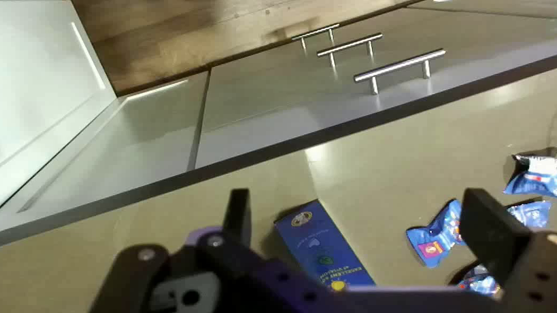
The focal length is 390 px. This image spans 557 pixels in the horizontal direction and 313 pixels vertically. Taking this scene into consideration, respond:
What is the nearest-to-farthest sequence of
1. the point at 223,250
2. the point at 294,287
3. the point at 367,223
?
1. the point at 294,287
2. the point at 223,250
3. the point at 367,223

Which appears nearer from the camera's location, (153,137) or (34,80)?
(153,137)

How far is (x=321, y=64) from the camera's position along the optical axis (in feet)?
2.63

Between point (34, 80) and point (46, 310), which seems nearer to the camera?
point (46, 310)

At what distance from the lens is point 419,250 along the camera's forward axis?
1.593 ft

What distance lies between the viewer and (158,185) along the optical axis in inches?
17.54

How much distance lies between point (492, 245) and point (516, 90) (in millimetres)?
364

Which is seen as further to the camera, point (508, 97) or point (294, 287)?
point (508, 97)

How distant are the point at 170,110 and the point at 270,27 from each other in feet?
2.21

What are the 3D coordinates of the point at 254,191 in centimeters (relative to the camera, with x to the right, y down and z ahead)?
(-2.6, 3.9, 42.9)

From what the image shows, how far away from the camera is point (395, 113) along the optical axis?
0.44 meters

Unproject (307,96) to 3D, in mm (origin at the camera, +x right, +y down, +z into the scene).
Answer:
(45, -94, 612)

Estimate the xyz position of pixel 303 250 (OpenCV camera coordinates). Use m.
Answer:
(0.028, 0.106, 0.436)

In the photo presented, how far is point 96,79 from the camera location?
3.476ft

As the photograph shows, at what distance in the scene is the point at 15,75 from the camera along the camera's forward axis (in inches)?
26.74

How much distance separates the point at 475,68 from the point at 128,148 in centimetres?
52.7

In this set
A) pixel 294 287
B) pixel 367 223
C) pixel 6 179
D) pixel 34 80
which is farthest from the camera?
pixel 34 80

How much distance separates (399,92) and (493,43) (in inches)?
7.73

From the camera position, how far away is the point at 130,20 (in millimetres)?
1312

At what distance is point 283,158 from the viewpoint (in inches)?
16.53

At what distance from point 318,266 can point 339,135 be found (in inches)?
5.77

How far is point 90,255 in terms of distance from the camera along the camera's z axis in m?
0.43

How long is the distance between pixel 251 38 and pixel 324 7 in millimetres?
275
